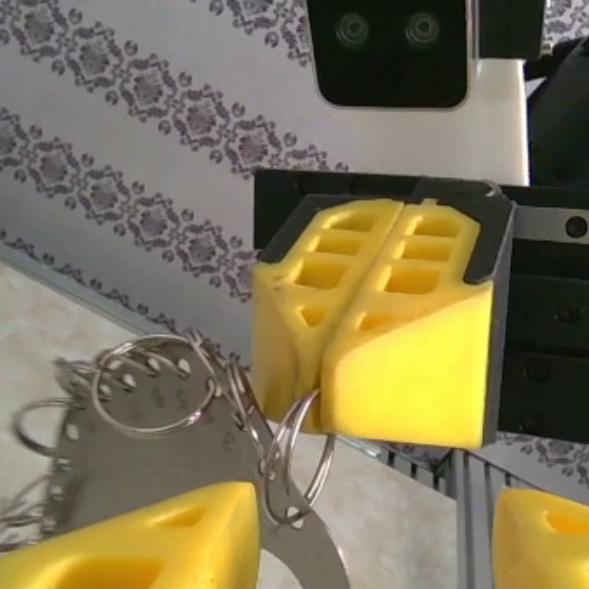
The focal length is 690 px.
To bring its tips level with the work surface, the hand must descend 389 mm.
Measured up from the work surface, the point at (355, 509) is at 0 mm.
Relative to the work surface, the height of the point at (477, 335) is 401 mm.
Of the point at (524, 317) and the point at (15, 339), the point at (15, 339) is lower.
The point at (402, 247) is 400 mm above the work surface.
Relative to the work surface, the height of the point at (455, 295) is 405 mm.
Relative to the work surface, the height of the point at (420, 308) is 401 mm.
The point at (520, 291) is 393 mm above the work surface.
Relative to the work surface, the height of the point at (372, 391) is 388 mm.
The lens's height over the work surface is 452 mm.
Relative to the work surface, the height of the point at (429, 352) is 396 mm.
